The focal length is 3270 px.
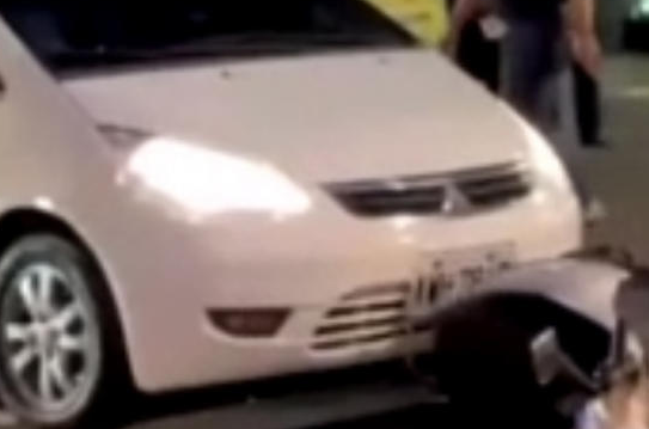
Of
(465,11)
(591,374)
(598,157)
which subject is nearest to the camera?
(591,374)

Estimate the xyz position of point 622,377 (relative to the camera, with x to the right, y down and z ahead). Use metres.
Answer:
(0.79, 0.43, 8.68)

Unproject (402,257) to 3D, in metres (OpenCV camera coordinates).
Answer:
(0.22, 0.12, 9.23)

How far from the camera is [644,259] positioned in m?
12.6

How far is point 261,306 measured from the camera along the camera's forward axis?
9.12m

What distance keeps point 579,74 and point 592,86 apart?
37cm

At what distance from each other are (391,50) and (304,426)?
1.29m

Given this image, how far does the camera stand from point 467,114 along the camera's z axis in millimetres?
9841

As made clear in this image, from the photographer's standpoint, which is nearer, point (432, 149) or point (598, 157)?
point (432, 149)

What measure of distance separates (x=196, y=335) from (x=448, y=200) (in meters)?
0.87

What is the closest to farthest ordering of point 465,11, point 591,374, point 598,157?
point 591,374 → point 465,11 → point 598,157

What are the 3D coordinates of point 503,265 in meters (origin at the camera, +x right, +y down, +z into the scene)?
(0.52, 0.15, 9.44)

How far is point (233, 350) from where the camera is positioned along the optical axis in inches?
361

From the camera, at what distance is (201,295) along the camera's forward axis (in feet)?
29.8

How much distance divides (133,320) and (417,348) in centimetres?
84

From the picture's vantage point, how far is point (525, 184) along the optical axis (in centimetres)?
973

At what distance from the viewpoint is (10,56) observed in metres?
9.62

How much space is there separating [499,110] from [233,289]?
1307mm

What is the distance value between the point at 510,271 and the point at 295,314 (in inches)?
25.6

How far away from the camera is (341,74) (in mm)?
9887

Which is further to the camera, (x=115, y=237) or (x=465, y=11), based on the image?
(x=465, y=11)

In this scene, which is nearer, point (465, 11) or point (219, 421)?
point (219, 421)

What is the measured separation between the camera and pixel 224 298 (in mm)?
9095
